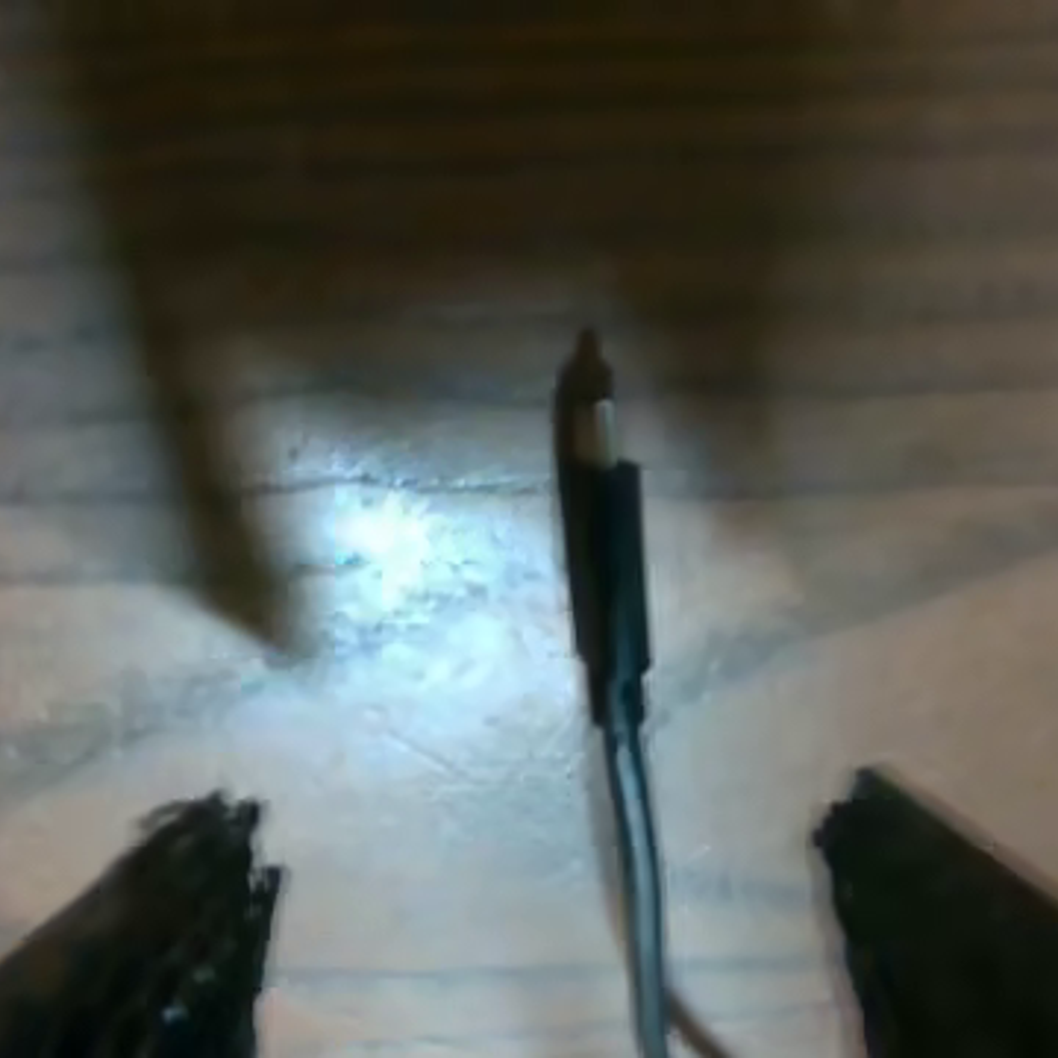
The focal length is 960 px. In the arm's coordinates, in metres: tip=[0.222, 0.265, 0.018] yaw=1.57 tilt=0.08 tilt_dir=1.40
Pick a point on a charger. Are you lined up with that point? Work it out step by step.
Charger: at (606, 559)
Where the gripper would land: (496, 693)
Error right in the picture ~ 0.014 m
Error up in the picture ~ 0.019 m
Picture right, in the arm's axes = (cos(yaw), sin(yaw)) = (cos(1.57), sin(1.57)) = (0.001, 1.000)
Picture up, in the arm's axes = (-sin(yaw), cos(yaw)) = (-1.000, 0.001)
Move = error right * picture right + error up * picture up = 0.014 * (0.001, 1.000) + 0.019 * (-1.000, 0.001) = (-0.019, 0.014) m
New position = tip + move = (0.222, 0.265) + (-0.019, 0.014) = (0.203, 0.279) m
Length of the move = sqrt((-0.019)**2 + 0.014**2) = 0.024 m
Lined up (within 0.02 m)? 0.024 >= 0.02, so no
